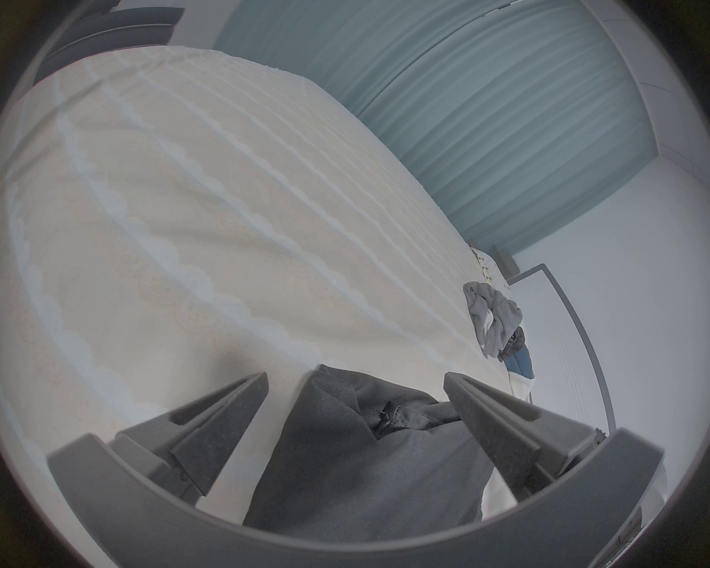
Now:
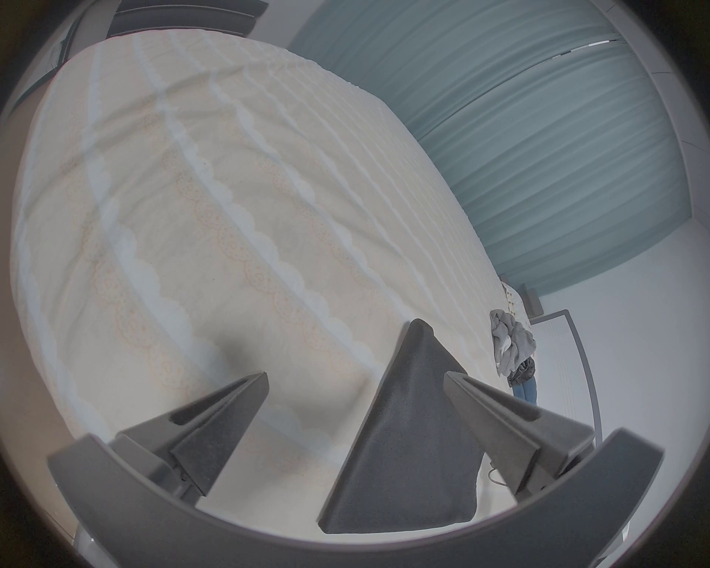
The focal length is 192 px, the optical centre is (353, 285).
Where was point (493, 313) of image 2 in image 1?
[466, 287]
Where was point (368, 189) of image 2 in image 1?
[240, 167]
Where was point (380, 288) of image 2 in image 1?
[238, 323]
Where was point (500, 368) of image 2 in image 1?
[487, 350]
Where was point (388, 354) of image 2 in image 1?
[264, 437]
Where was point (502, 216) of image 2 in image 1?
[460, 180]
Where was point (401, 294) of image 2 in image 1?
[289, 319]
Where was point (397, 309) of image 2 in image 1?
[279, 351]
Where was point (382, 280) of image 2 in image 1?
[242, 306]
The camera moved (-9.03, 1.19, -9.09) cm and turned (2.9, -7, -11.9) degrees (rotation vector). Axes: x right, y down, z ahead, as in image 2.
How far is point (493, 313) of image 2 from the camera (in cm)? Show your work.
In image 1: (466, 287)
Lens distortion: too large to triangulate
Depth by eye ≈ 56.5 cm
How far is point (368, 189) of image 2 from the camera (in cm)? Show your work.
In image 1: (240, 167)
Lens distortion: too large to triangulate
Depth by eye ≈ 26.8 cm
